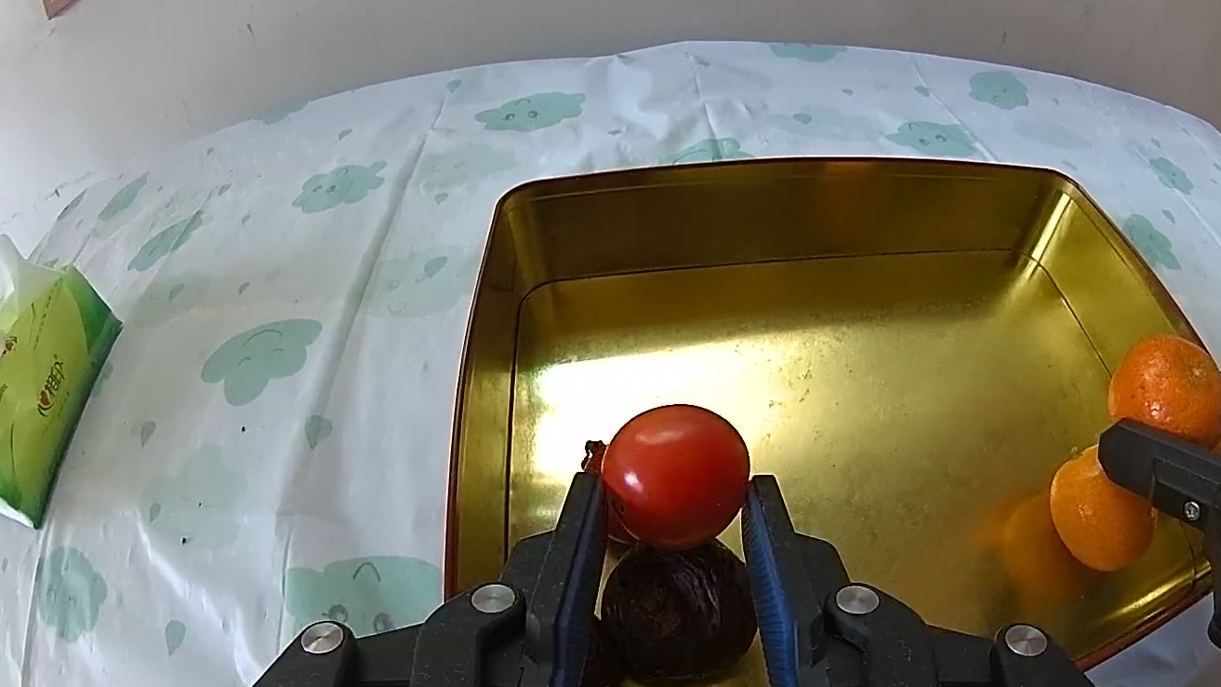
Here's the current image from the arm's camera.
depth of the orange fruit at x=1157, y=369: 12.1 cm.
the red tomato at x=676, y=469 span across: 2.9 cm.
